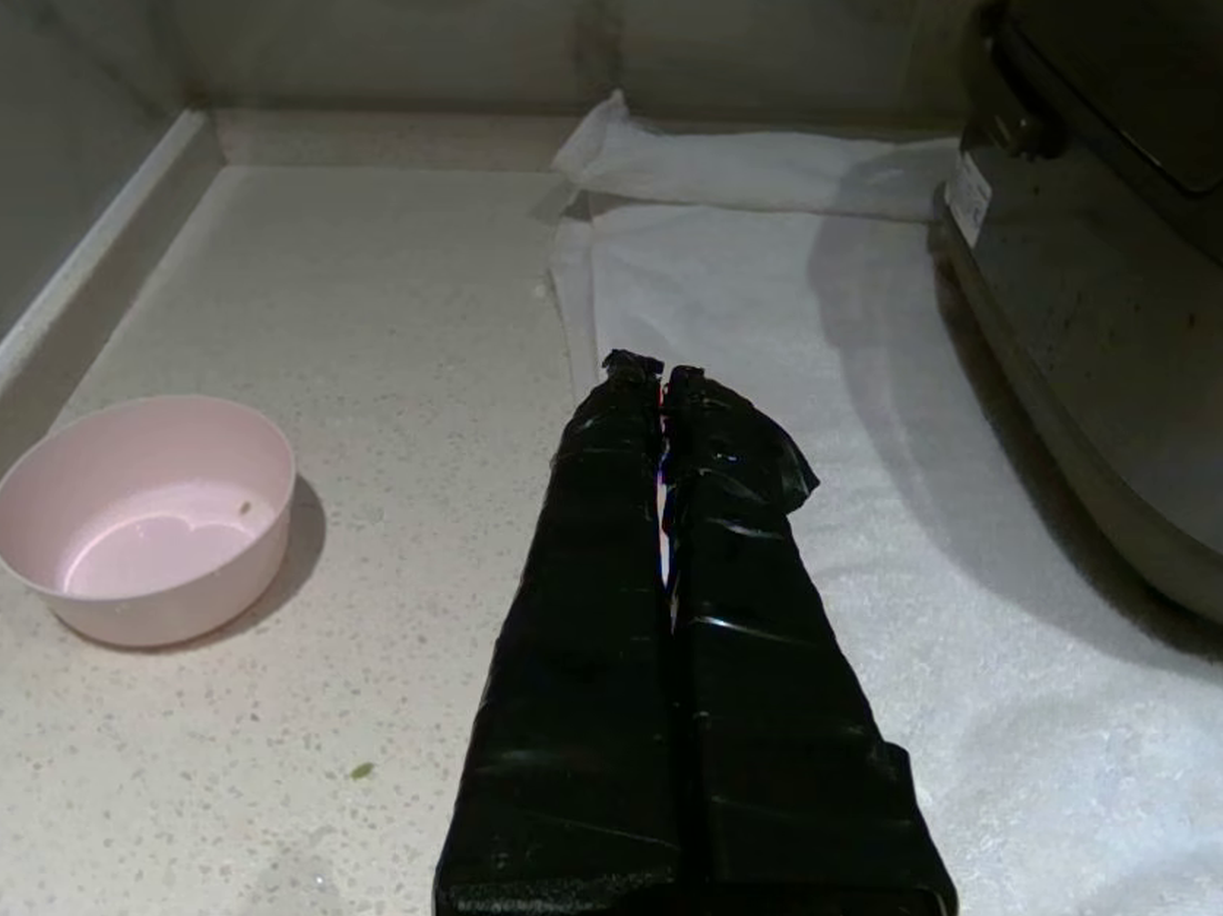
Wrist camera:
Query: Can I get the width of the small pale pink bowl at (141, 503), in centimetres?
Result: 11.5
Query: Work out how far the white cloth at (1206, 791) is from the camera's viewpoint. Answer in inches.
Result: 13.1
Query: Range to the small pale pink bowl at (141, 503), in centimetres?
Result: 42.2
